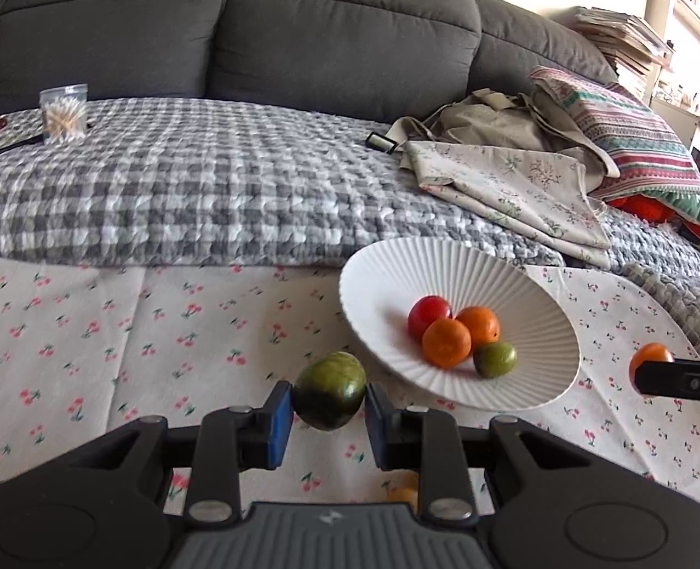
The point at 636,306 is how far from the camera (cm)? About 42.9cm
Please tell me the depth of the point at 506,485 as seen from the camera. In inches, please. About 2.9in
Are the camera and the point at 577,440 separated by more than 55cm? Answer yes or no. No
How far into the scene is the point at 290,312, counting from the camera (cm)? About 33.7cm
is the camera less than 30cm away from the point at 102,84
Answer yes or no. No
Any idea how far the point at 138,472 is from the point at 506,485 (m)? About 0.076m
